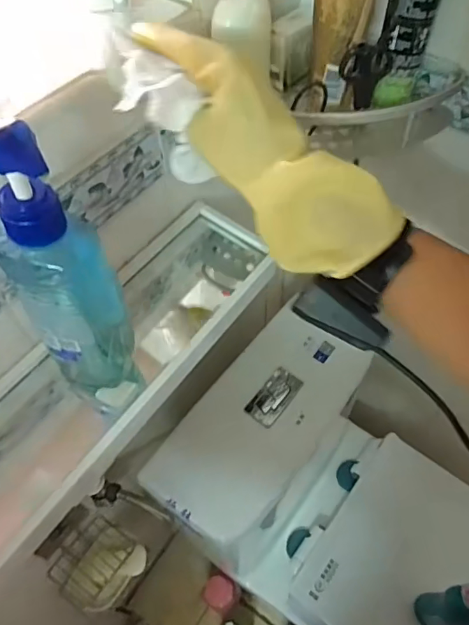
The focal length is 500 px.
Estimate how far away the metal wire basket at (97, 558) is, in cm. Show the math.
Edges: (124, 531), (69, 601)
Physical size ~ 13.5 cm
Size in the image = sqrt((124 - 69)**2 + (601 - 531)**2) = 89 px
Depth = focal length * physical size / size in the image = 500 * 13.5 / 89 = 75.8 cm
